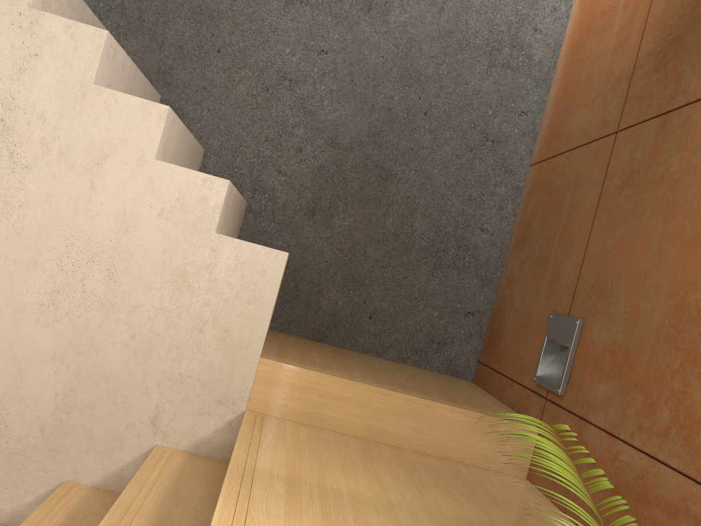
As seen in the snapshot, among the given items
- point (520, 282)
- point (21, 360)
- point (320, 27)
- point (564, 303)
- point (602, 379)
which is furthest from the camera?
point (320, 27)

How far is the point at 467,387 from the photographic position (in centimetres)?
265

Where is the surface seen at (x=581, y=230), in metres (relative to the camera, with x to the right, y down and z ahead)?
(0.84, -0.12, 2.21)

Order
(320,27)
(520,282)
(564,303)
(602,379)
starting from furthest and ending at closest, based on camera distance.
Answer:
(320,27)
(520,282)
(564,303)
(602,379)

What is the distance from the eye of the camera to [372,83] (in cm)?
286

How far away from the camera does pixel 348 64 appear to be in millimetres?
2842

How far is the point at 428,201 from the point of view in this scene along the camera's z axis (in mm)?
2884

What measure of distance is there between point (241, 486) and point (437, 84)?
214cm

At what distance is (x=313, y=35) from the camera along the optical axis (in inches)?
111

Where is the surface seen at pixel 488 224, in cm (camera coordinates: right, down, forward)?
(66, -19, 291)

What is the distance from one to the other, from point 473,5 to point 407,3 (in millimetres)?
318

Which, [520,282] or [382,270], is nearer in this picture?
[520,282]

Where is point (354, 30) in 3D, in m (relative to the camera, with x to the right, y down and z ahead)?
(0.02, -1.09, 2.85)

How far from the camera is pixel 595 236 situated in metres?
2.09

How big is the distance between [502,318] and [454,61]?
4.06 feet

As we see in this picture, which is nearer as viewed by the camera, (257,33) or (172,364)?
(172,364)

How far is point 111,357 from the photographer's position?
198 cm

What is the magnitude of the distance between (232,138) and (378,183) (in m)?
0.71

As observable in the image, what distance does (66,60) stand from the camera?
195 centimetres

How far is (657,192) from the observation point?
1791mm

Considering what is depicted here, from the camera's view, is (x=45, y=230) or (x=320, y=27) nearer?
(x=45, y=230)

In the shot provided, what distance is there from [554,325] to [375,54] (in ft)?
4.97

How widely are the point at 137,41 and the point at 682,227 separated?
235 cm
